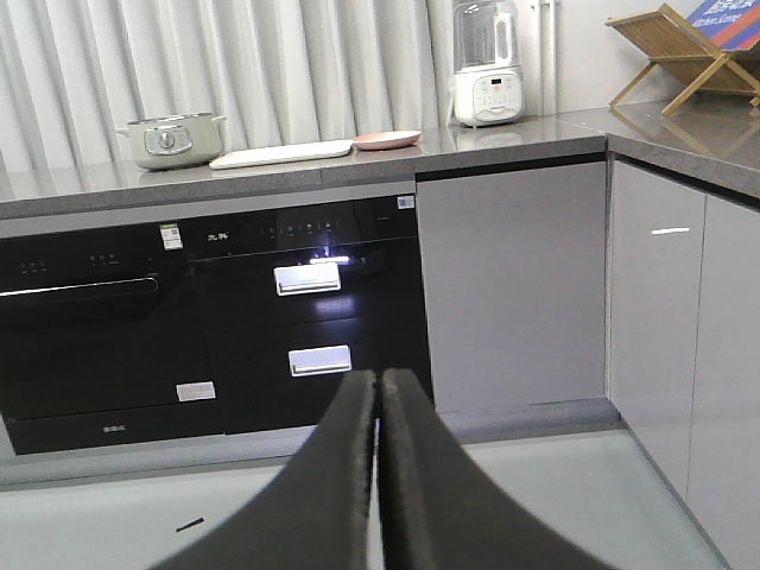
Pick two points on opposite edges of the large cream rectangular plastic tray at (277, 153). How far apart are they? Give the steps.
Real span ~ 38.4 cm
Opposite edges: (211, 161), (350, 146)
Apparent span = sqrt((350 - 211)**2 + (161 - 146)**2) = 140 px
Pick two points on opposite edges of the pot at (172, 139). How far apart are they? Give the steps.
Real span ~ 13.2 cm
Opposite edges: (170, 117), (176, 166)
Apparent span = sqrt((176 - 170)**2 + (166 - 117)**2) = 49 px
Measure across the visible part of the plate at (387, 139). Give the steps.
Real span ~ 17.4 cm
Opposite edges: (354, 144), (418, 136)
Apparent span = sqrt((418 - 354)**2 + (144 - 136)**2) = 64 px
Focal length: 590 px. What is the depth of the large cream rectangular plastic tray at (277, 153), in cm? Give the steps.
Depth = focal length * real span / apparent span = 590 * 38.4 / 140 = 161.8 cm
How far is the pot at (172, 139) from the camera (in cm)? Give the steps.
Depth = focal length * real span / apparent span = 590 * 13.2 / 49 = 158.9 cm
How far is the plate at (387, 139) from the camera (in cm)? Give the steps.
Depth = focal length * real span / apparent span = 590 * 17.4 / 64 = 160.4 cm
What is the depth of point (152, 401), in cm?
162.4
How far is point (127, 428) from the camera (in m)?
1.65
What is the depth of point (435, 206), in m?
1.46
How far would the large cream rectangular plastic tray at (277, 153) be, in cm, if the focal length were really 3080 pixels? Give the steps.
Depth = focal length * real span / apparent span = 3080 * 38.4 / 140 = 844.8 cm
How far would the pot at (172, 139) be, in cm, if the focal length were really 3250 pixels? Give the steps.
Depth = focal length * real span / apparent span = 3250 * 13.2 / 49 = 875.5 cm
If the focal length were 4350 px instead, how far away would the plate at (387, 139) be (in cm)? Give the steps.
Depth = focal length * real span / apparent span = 4350 * 17.4 / 64 = 1182.7 cm
